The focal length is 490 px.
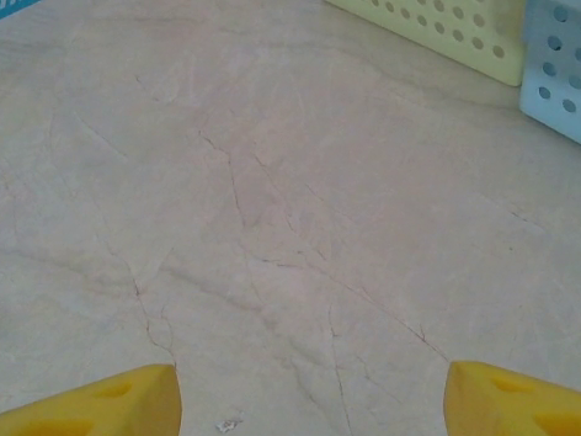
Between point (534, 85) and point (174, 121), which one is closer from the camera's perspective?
point (534, 85)

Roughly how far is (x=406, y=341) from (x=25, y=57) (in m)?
0.43

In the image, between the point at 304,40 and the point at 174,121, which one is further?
the point at 304,40

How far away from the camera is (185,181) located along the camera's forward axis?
301 mm

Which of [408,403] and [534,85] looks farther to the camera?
[534,85]

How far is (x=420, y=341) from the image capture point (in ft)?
0.68

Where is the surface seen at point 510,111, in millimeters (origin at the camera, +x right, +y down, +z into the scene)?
(127, -62, 275)

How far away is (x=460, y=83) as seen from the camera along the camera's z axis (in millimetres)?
297

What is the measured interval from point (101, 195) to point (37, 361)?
0.354 ft

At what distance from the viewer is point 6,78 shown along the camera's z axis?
431mm

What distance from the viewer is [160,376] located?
0.09m

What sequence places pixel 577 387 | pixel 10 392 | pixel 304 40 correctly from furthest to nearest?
pixel 304 40 > pixel 10 392 > pixel 577 387

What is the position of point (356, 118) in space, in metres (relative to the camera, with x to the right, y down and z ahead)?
(0.041, -0.062, 0.300)

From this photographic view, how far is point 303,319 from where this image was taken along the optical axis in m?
0.23

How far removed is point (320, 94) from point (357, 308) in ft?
0.52

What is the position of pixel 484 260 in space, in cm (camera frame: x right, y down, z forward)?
(9.1, 2.0, 22.4)

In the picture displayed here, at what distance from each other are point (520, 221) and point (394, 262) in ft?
0.21

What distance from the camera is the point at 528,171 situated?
24.7 cm

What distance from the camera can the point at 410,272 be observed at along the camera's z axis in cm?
22.9

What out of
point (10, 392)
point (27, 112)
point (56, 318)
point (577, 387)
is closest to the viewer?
point (577, 387)

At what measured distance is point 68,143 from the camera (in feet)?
1.16

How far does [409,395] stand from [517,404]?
0.435 ft

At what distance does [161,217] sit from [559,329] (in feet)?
0.70
